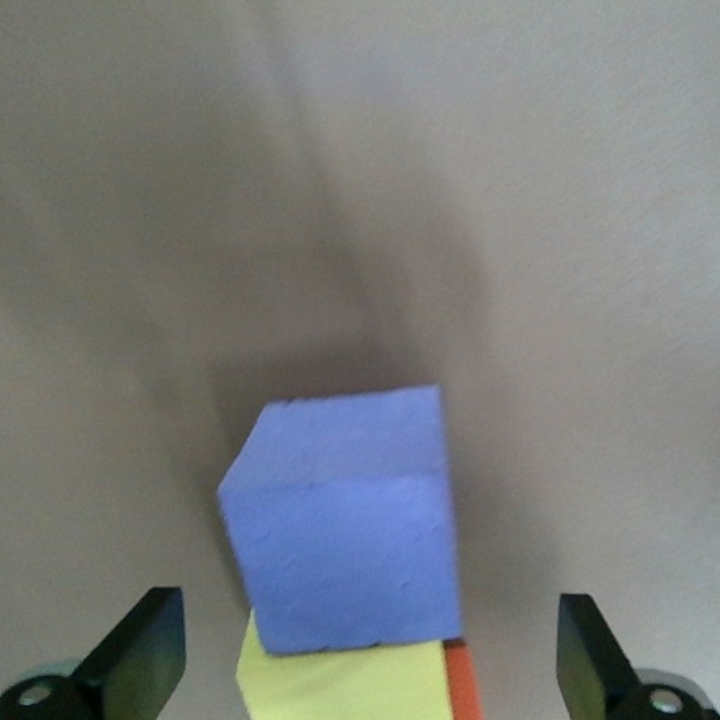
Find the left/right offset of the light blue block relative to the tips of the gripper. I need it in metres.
Approximately 0.009 m left.
